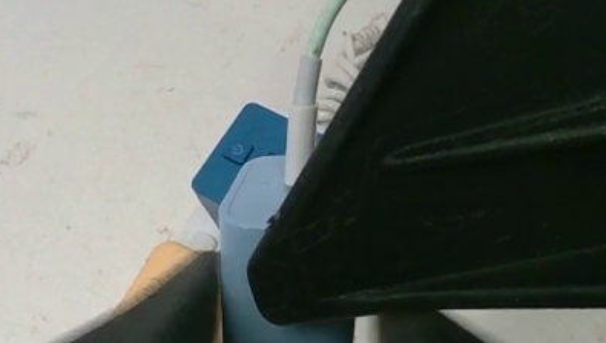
[request] Depth difference? point (299, 22) vs. point (540, 132). Answer in centimetres. Leave out the unit.
[reply] 40.8
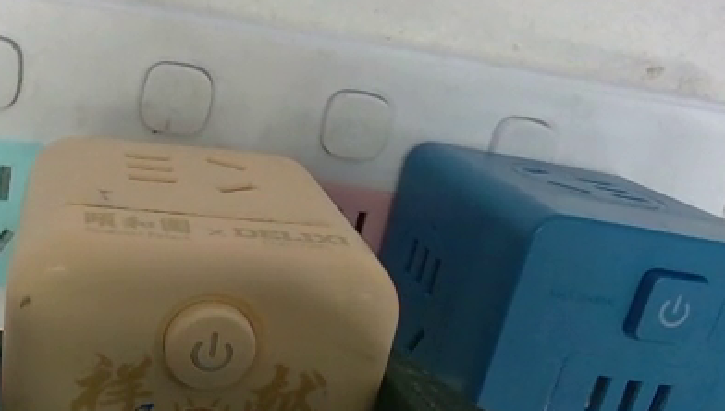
[request] Depth difference? point (457, 10) vs. point (300, 171). Answer in centimetres. Leave out the unit.
[reply] 6.8
